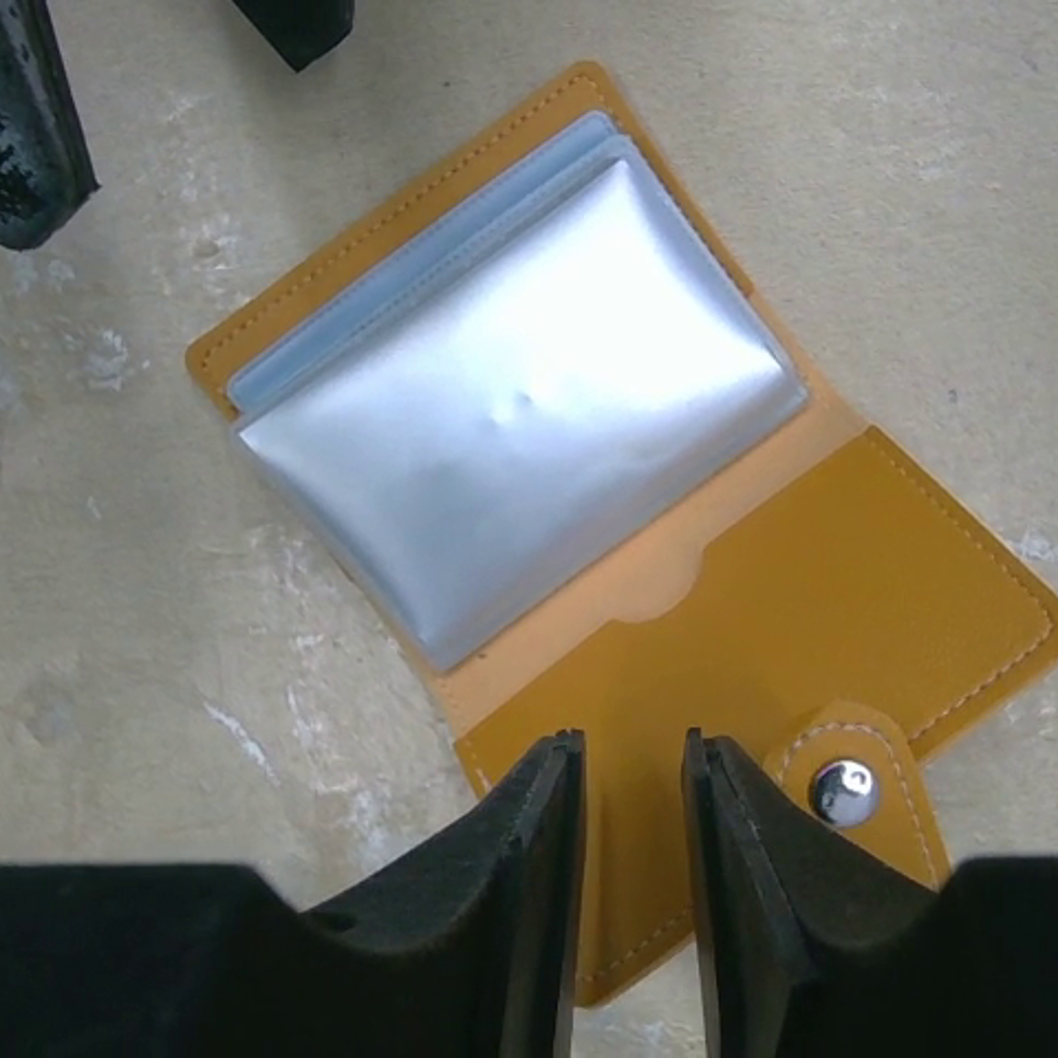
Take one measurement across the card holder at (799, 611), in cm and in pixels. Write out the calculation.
Physical size ≈ 10.6 cm
Edge pixels: (438, 704), (849, 407)
Size in the image = √((849 − 438)² + (704 − 407)²) = 507 px
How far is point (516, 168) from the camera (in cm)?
19.0
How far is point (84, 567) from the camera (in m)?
0.202
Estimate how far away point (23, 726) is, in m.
0.202
